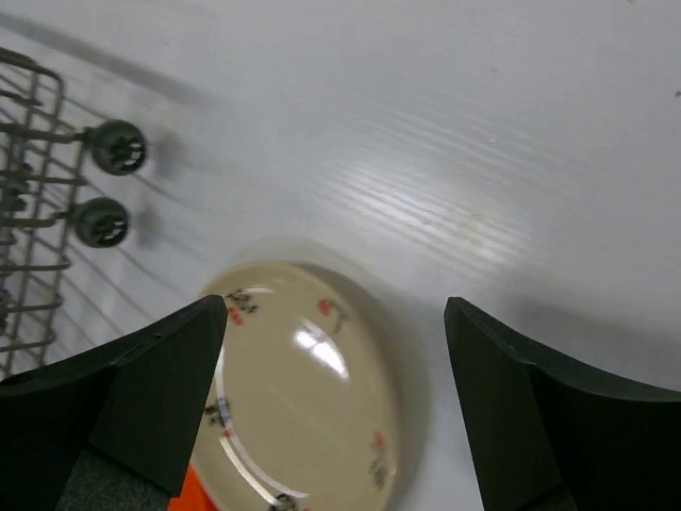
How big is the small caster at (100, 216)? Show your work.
Actual size ≈ 3.3 cm
Endpoints: (100, 197), (100, 247)
Size in the image = 247 - 197 = 50 px
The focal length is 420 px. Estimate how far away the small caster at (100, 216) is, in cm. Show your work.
Depth = focal length * actual size / size in the image = 420 * 3.3 / 50 = 27.7 cm
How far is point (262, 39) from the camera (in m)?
0.237
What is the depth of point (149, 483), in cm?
9.4
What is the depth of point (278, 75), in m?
0.232
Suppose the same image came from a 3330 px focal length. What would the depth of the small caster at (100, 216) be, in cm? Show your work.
Depth = focal length * actual size / size in the image = 3330 * 3.3 / 50 = 219.8 cm
